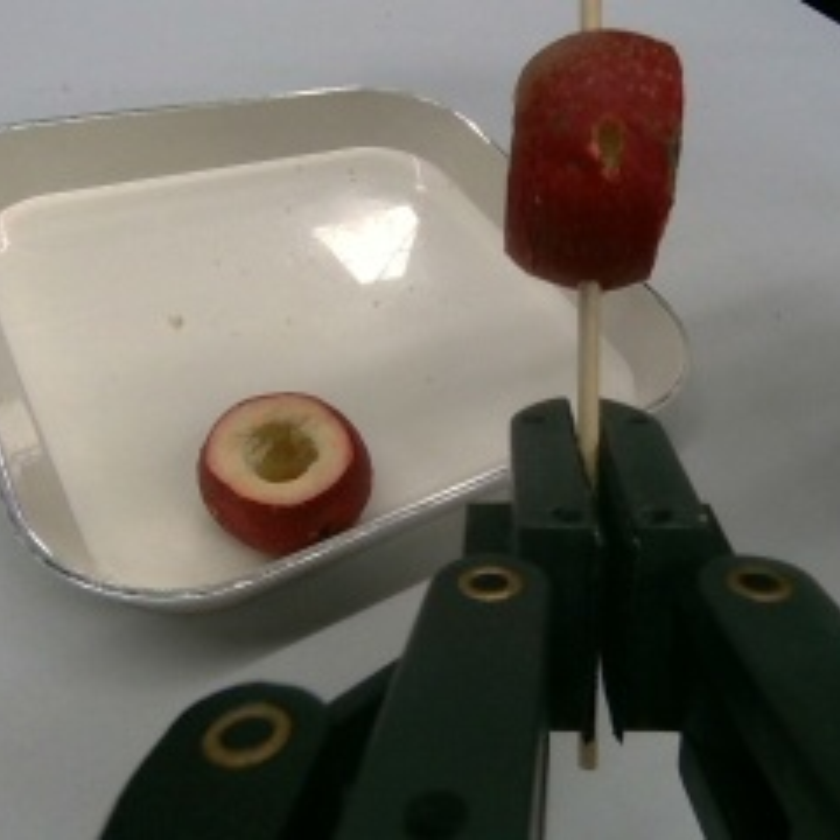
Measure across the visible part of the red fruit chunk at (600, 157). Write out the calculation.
Physical span ≈ 1.6 cm
Endpoints: (514, 150), (674, 164)
Span in the image = sqrt((674 - 514)^2 + (164 - 150)^2) = 161 px
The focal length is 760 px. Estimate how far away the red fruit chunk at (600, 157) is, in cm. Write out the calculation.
Depth = focal length * physical span / span in the image = 760 * 1.6 / 161 = 7.6 cm
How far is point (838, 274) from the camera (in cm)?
26.2
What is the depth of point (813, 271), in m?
0.260
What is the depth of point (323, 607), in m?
0.143
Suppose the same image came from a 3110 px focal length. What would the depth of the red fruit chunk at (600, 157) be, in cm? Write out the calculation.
Depth = focal length * physical span / span in the image = 3110 * 1.6 / 161 = 30.9 cm
